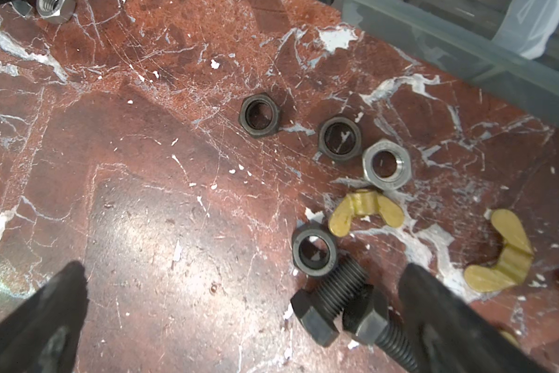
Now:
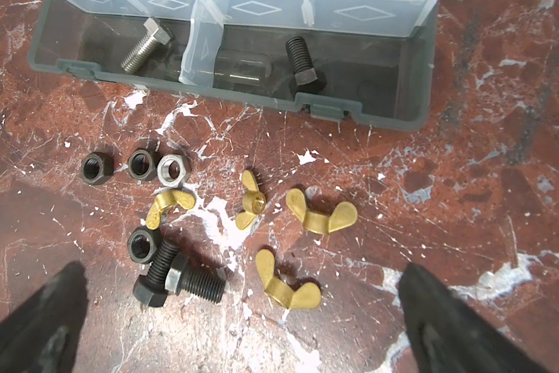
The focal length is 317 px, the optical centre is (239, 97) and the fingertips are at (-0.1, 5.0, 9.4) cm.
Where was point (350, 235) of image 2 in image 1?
out of view
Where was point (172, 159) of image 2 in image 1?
[387, 149]
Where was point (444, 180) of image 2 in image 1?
out of view
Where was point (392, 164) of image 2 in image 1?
out of view
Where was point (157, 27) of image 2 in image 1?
out of view
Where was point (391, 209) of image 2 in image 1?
out of view
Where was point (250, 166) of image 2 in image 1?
[508, 205]
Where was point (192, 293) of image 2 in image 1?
[385, 351]
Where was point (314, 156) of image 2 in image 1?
out of view
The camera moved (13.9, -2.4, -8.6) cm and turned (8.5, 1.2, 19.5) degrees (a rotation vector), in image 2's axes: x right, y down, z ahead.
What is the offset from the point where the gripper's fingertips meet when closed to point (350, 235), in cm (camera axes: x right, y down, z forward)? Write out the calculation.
In image 1: out of view, so can't triangulate
Depth by eye ≈ 21.8 cm
Right of the camera ≈ 7.7 cm
Down from the camera ≈ 8.9 cm
From the fingertips = (right, down, depth) - fingertips = (7.7, 8.9, 21.8) - (-0.1, 5.0, 9.4) = (7.8, 3.9, 12.4) cm
Between the fingers? no
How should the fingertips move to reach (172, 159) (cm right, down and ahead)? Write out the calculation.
In image 1: (387, 149)
Lens distortion: small
With the camera's turn undone = (387, 149) rotated by (-8.5, -1.2, -19.5) degrees = (399, 144)
Parallax in x = 399 - 172 = 227 px
Pixels from centre = 399 - 239 = 160 px
Depth = (focal length · move right - pixels from centre · move ahead) / parallax = (317 · 13.9 - 160 · (-8.6)) / 227 = (4406.3 - (-1376)) / 227 = 5782.3 / 227 = 25.5 cm
Right of the camera ≈ -5.4 cm
Down from the camera ≈ 4.7 cm
From the fingertips = (right, down, depth) - fingertips = (-5.4, 4.7, 25.5) - (-0.1, 5.0, 9.4) = (-5.3, -0.3, 16.1) cm
Between the fingers? no
